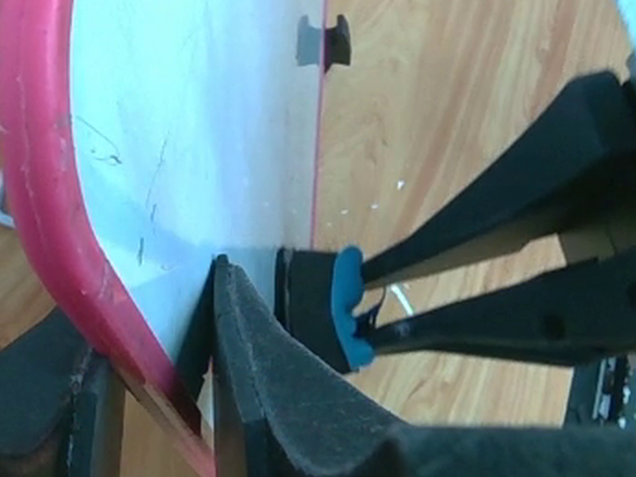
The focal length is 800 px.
Prompt: Along the viewing direction, how far away is the surface at (386,93)?
Response: 48.1 cm.

Prompt: Which of these two is further from the camera: the surface at (546,146), the surface at (448,413)?
Response: The surface at (448,413).

Prompt: depth from camera for the surface at (419,341)
Response: 25.6 cm.

